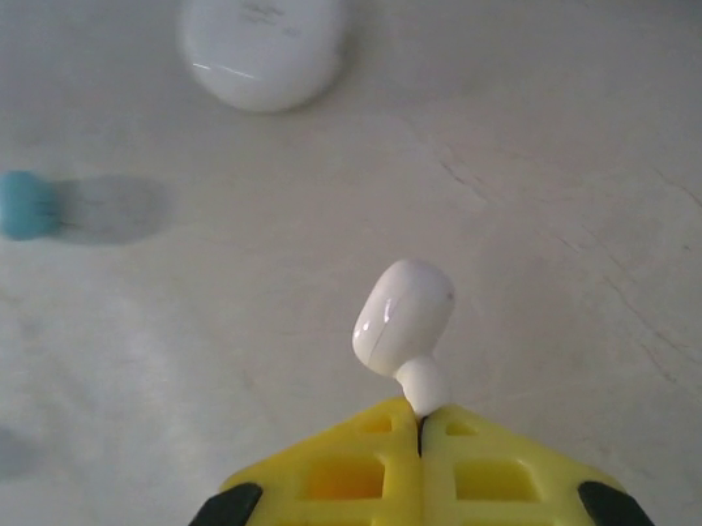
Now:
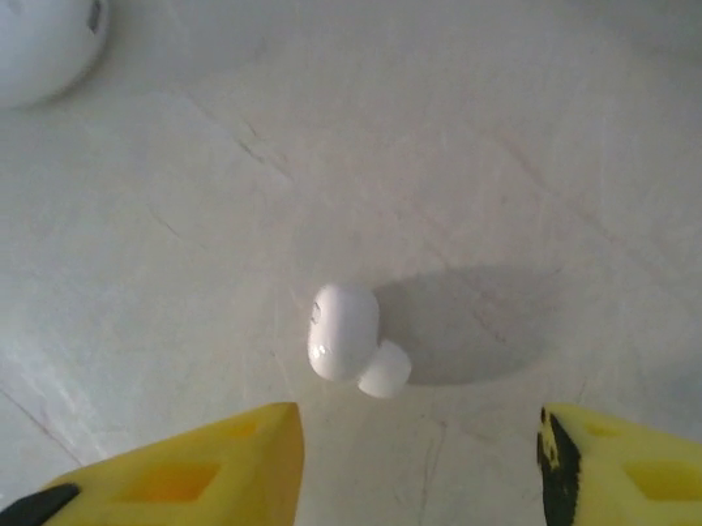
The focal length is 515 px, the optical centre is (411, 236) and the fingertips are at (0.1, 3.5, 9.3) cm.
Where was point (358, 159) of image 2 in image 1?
[548, 191]
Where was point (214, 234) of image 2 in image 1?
[412, 240]
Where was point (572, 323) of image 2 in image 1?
out of view
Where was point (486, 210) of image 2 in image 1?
[667, 255]
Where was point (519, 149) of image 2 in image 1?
out of view
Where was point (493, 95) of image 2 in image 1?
[684, 151]
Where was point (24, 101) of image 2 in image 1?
[276, 107]
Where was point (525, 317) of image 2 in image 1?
[698, 363]
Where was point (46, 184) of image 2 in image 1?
[277, 178]
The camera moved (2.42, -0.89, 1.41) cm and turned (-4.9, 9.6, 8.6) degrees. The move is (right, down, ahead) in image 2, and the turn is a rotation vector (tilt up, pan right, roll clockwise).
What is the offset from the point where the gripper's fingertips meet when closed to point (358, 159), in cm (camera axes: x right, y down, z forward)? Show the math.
Match in image 1: (548, 191)
Lens distortion: small
Corrected for the turn = (548, 191) rotated by (4.9, -9.6, -8.6) degrees = (449, 135)
Disparity in x = 449 − 358 = 91 px
Pixels from centre = 449 − 411 = 38 px
Depth = (focal length × move right − pixels from centre × move ahead) / disparity = (515 × 2.42 − 38 × 1.41) / 91 = (1246.3 − 53.58) / 91 = 1192.72 / 91 = 13.1 cm
Right of the camera = (x − centre x) × depth / focal length = (358 − 411) × 13.1 / 515 = -1.3 cm
Down from the camera = (y − centre y) × depth / focal length = (159 − 236) × 13.1 / 515 = -2.0 cm
From the fingertips = (right, down, depth) − fingertips = (-1.3, -2.0, 13.1) − (0.1, 3.5, 9.3) = (-1.4, -5.5, 3.8) cm
Would closing now pinch that exact spot? no
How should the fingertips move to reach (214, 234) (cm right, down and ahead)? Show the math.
Match in image 1: (412, 240)
Lens distortion: small
Corrected for the turn = (412, 240) rotated by (4.9, -9.6, -8.6) degrees = (322, 202)
Disparity in x = 322 − 214 = 108 px
Pixels from centre = 322 − 411 = -89 px
Depth = (focal length × move right − pixels from centre × move ahead) / disparity = (515 × 2.42 − (-89) × 1.41) / 108 = (1246.3 − (-125.49)) / 108 = 1371.79 / 108 = 12.7 cm
Right of the camera = (x − centre x) × depth / focal length = (214 − 411) × 12.7 / 515 = -4.9 cm
Down from the camera = (y − centre y) × depth / focal length = (234 − 236) × 12.7 / 515 = 0.0 cm
From the fingertips = (right, down, depth) − fingertips = (-4.9, 0.0, 12.7) − (0.1, 3.5, 9.3) = (-5.0, -3.5, 3.4) cm
Would closing now pinch that exact spot? no
